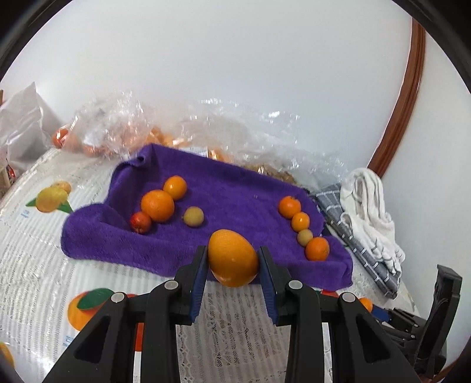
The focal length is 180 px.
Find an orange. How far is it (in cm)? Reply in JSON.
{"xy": [157, 204], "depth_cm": 19.0}
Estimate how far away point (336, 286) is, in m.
0.212
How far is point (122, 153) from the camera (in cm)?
25.0
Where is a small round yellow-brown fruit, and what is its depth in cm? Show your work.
Position in the image: (193, 217)
Endpoints: (189, 226), (198, 207)
Span in the image = √((198 − 189)² + (226 − 207)²) = 21 px
Physical span ≈ 2.5 cm
Distance = focal length × physical span ÷ span in the image = 180 × 2.5 ÷ 21 = 21.4 cm
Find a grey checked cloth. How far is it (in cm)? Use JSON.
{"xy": [327, 198], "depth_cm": 39.3}
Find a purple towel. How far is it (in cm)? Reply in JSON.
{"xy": [239, 200], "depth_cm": 30.6}
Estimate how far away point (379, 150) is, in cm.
50.8
